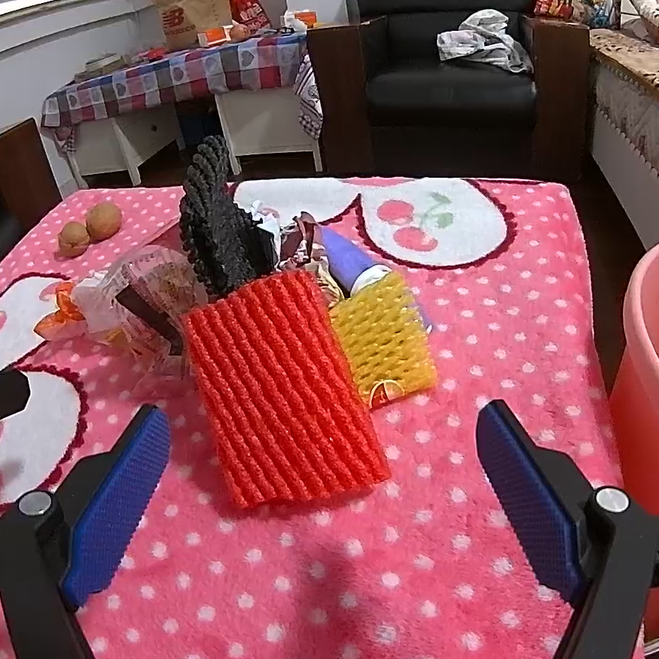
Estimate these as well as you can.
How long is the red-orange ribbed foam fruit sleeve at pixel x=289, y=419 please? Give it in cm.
Approximately 8.9 cm
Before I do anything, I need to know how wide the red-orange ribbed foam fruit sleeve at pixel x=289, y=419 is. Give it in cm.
Approximately 6.0 cm
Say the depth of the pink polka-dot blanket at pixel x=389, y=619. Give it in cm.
Approximately 13.0 cm
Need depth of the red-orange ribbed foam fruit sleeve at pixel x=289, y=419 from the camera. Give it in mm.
Approximately 172 mm
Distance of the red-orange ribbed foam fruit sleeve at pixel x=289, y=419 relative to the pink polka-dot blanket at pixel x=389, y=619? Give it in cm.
Approximately 8.5 cm
